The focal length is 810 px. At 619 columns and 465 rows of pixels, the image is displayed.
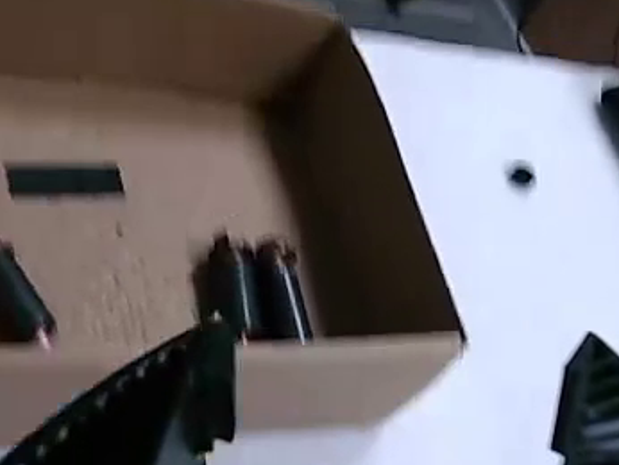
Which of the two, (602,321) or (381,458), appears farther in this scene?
(602,321)

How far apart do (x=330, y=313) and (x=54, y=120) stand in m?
0.157

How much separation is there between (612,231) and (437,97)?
13.5 cm

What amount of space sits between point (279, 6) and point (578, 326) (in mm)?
231

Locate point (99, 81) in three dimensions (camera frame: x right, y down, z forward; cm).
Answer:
(-10.4, -7.5, 39.4)

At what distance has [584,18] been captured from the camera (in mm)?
2091

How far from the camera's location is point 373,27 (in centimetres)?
174.9

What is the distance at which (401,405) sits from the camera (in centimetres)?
34.0

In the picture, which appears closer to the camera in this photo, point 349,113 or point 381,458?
point 381,458

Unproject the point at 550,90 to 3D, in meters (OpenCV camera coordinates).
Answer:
(0.168, -0.100, 0.574)

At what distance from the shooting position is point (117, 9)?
36.3cm

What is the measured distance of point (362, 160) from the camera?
38.7 centimetres

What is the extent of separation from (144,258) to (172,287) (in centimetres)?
1.8

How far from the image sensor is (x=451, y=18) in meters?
1.918

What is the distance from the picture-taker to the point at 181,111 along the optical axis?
40.9cm

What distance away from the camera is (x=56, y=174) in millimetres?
356

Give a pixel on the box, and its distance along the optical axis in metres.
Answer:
(131, 22), 0.370 metres

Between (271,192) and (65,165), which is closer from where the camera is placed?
(65,165)
